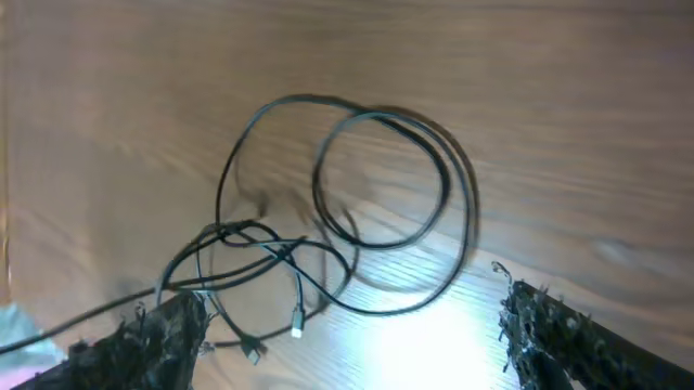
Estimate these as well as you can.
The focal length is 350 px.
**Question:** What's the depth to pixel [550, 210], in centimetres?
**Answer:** roughly 24.7 centimetres

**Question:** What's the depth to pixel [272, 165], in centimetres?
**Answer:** roughly 37.6 centimetres

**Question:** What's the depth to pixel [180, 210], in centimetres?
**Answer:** roughly 46.6 centimetres

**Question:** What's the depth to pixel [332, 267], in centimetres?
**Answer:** roughly 34.8 centimetres

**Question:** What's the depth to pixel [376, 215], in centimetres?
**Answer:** roughly 31.8 centimetres

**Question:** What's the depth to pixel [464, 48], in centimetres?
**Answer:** roughly 26.7 centimetres

